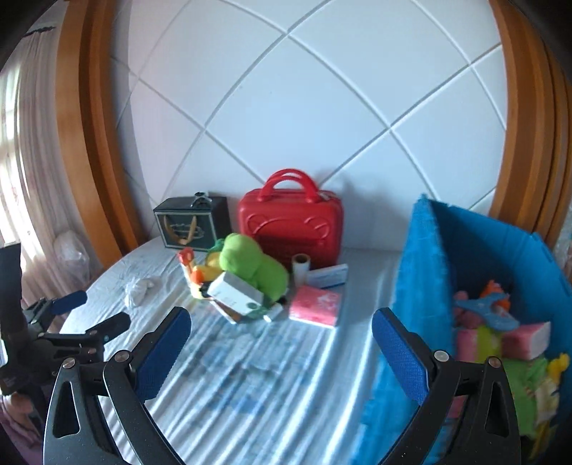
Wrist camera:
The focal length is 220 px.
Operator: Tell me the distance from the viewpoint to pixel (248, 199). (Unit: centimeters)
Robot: about 59.1 cm
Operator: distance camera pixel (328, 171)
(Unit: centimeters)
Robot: about 64.3 cm
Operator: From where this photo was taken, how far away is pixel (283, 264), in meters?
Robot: about 0.645 m
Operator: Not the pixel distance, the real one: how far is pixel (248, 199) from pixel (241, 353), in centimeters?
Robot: about 39.7 cm
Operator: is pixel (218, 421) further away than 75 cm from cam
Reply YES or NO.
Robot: NO
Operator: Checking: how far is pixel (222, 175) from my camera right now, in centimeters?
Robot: about 72.1 cm
